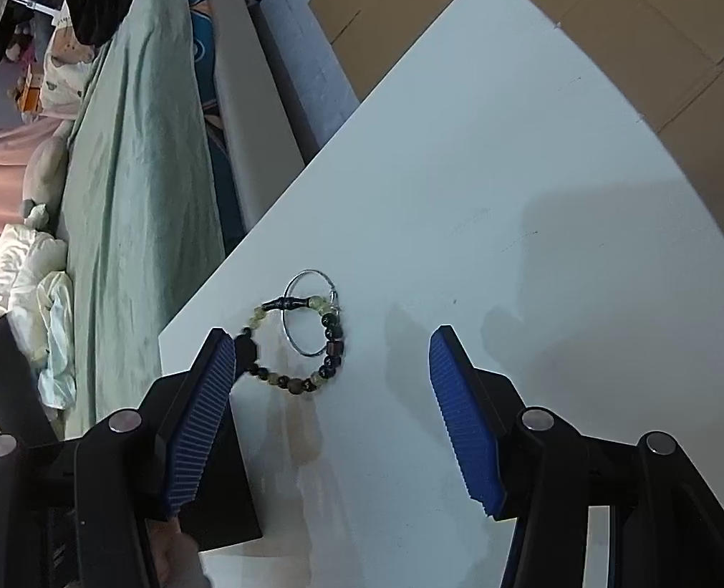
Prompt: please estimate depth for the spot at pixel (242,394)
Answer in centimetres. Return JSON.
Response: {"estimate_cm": 31.1}

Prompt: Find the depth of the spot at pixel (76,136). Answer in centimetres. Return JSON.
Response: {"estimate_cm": 137.6}

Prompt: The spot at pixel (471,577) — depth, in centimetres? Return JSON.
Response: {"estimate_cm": 16.8}

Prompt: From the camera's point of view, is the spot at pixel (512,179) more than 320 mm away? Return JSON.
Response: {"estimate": false}

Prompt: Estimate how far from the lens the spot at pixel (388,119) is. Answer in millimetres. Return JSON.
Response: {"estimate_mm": 219}

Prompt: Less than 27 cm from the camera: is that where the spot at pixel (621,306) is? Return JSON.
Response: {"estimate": true}

